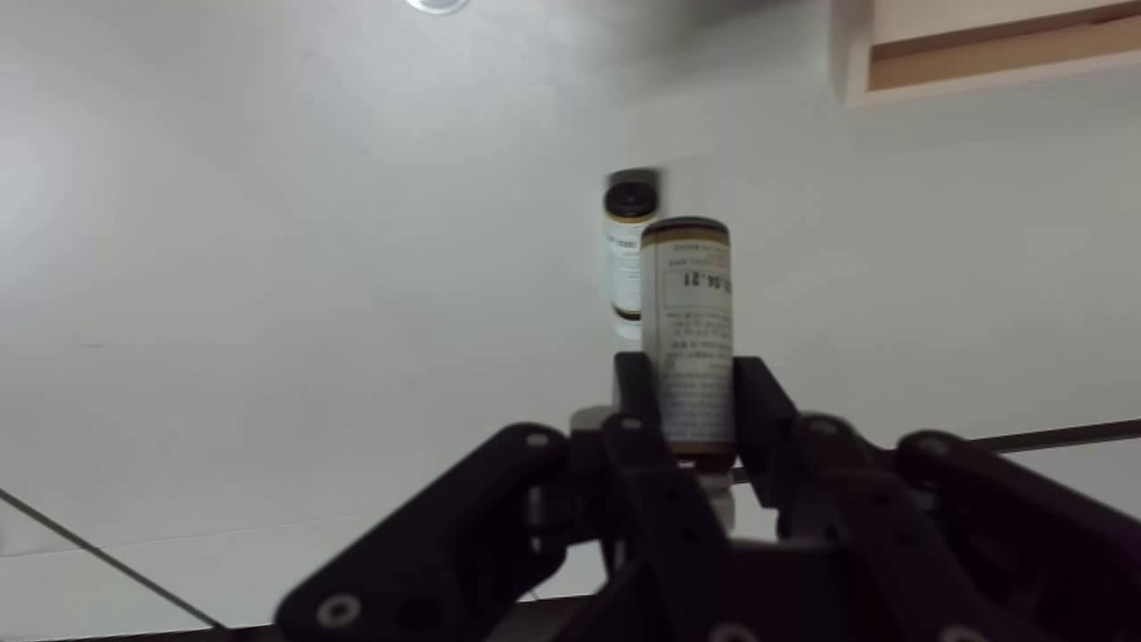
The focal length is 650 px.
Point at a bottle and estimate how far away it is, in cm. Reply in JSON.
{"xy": [685, 321], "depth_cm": 16.2}
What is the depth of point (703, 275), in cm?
16.5
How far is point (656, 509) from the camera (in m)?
0.094
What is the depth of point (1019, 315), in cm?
33.3
